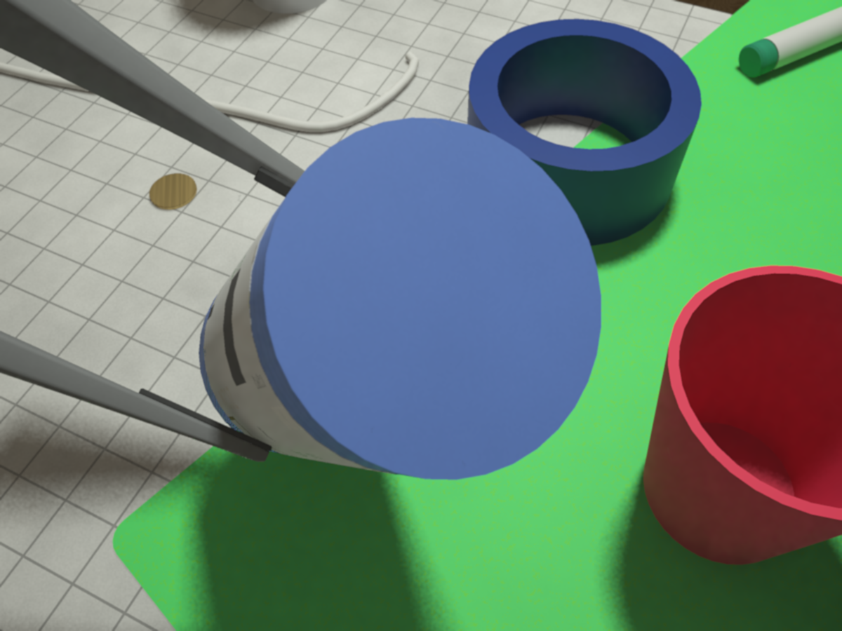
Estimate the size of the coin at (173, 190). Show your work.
Physical size: about 2.3 cm
Edges: (150, 199), (195, 183)
Size in the image = sqrt((195 - 150)^2 + (199 - 183)^2) = 48 px
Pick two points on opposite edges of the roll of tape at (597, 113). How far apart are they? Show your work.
Physical size: about 10.5 cm
Edges: (514, 30), (672, 188)
Size in the image = sqrt((672 - 514)^2 + (188 - 30)^2) = 223 px
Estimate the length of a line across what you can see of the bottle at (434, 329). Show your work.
Physical size: about 6.5 cm
Edges: (271, 216), (564, 420)
Size in the image = sqrt((564 - 271)^2 + (420 - 216)^2) = 357 px
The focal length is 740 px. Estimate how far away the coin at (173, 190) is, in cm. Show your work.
Distance = focal length * physical size / size in the image = 740 * 2.3 / 48 = 35.5 cm
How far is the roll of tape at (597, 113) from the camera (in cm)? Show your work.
Distance = focal length * physical size / size in the image = 740 * 10.5 / 223 = 34.8 cm
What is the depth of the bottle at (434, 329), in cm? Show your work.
Distance = focal length * physical size / size in the image = 740 * 6.5 / 357 = 13.5 cm
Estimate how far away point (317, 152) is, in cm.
37.5
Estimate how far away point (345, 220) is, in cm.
12.7
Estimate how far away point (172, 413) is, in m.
0.18
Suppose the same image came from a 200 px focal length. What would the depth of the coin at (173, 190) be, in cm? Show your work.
Distance = focal length * physical size / size in the image = 200 * 2.3 / 48 = 9.6 cm
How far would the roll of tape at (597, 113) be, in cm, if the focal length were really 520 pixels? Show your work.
Distance = focal length * physical size / size in the image = 520 * 10.5 / 223 = 24.5 cm
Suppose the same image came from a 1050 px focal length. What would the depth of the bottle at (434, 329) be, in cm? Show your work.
Distance = focal length * physical size / size in the image = 1050 * 6.5 / 357 = 19.1 cm
